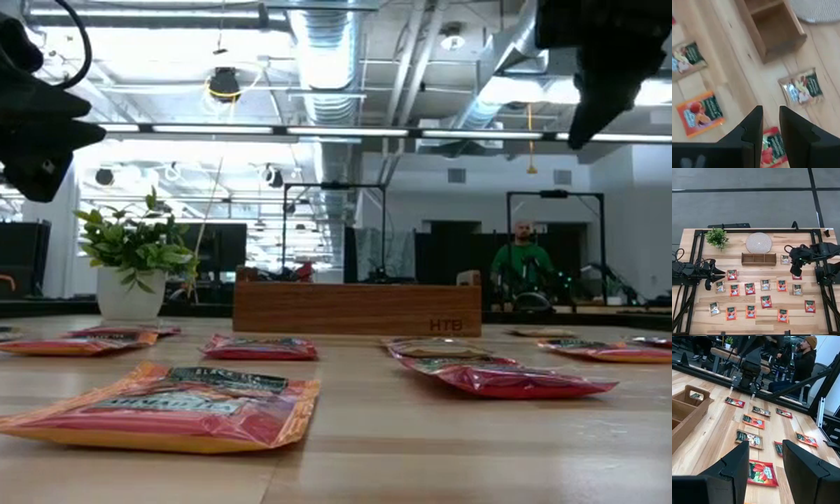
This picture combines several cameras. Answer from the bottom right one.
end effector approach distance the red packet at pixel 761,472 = 16.0 centimeters
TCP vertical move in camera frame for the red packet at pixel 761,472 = down
